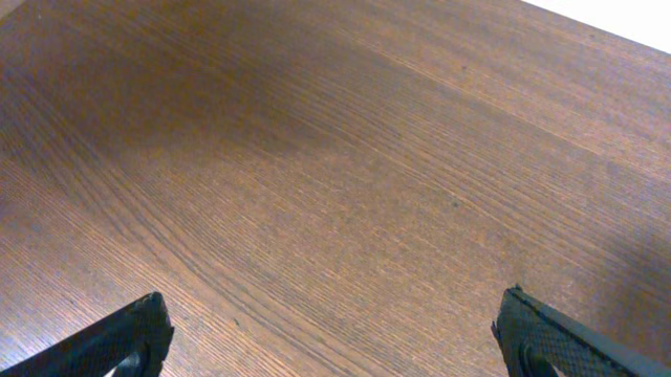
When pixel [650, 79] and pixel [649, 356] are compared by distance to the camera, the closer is pixel [649, 356].
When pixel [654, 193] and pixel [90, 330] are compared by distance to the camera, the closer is pixel [90, 330].
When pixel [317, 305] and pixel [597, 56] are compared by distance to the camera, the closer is pixel [317, 305].
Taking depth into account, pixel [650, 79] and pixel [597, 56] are 5.2cm apart.
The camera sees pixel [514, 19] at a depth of 36.7cm.
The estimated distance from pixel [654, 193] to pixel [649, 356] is 13.3cm.
